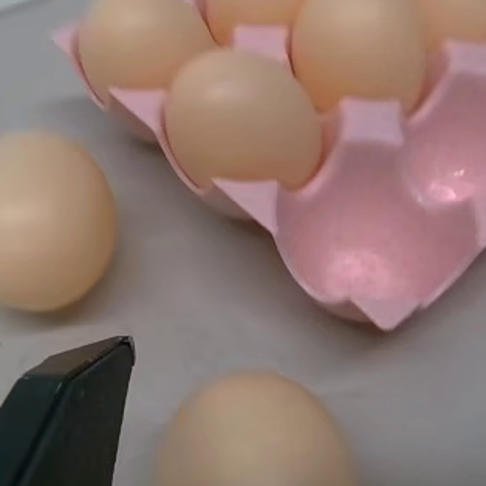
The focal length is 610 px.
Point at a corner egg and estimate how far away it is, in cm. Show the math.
Location: (358, 39)
Opposite edges: (291, 42), (424, 42)
Size in the image = 424 − 291 = 133 px
Physical size ≈ 3.8 cm
Distance from the camera = focal length × physical size / size in the image = 610 × 3.8 / 133 = 17.4 cm
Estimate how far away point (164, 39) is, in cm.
16.4
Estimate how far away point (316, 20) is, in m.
0.164
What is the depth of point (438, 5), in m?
0.184
